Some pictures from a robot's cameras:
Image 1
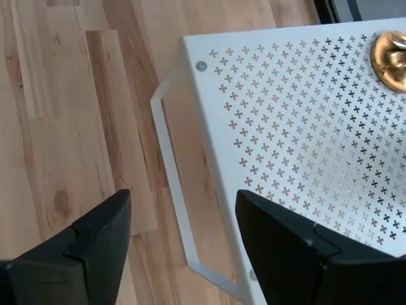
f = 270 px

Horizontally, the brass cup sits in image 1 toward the right.
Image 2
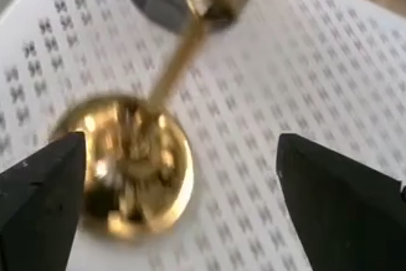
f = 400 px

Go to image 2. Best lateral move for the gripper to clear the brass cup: right.
